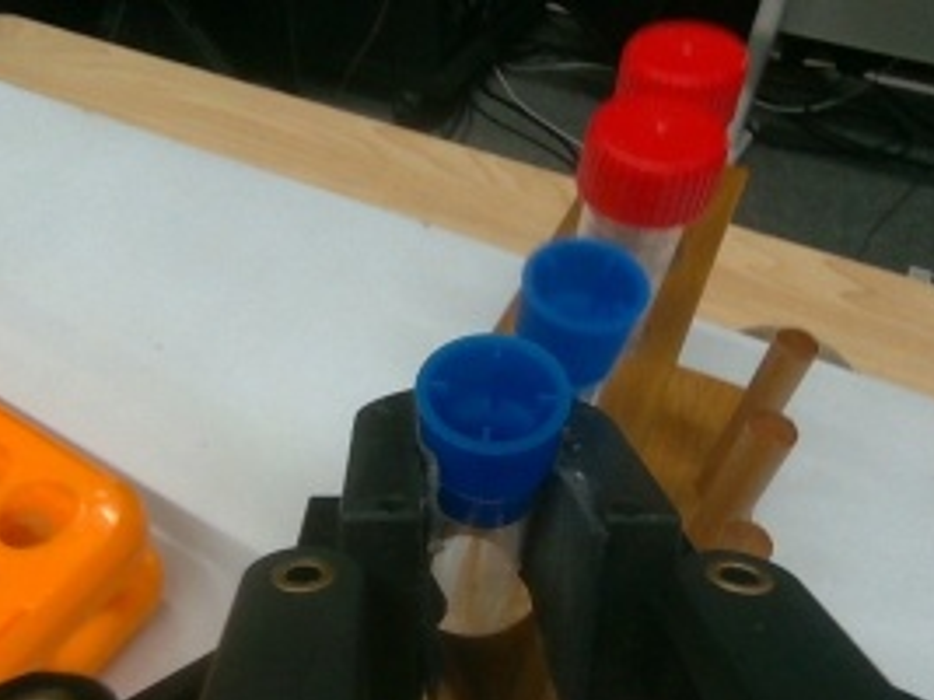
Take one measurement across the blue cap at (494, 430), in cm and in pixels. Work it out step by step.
Physical size ≈ 2.1 cm
Endpoints: (494, 337), (494, 523)
Size in the image = 523 − 337 = 186 px
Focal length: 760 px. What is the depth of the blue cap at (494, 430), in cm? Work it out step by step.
Distance = focal length × physical size ÷ size in the image = 760 × 2.1 ÷ 186 = 8.6 cm
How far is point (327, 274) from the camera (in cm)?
29.6
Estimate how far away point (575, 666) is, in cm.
8.0
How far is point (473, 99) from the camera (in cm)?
168.2
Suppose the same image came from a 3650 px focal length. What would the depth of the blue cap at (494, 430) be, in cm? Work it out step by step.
Distance = focal length × physical size ÷ size in the image = 3650 × 2.1 ÷ 186 = 41.2 cm
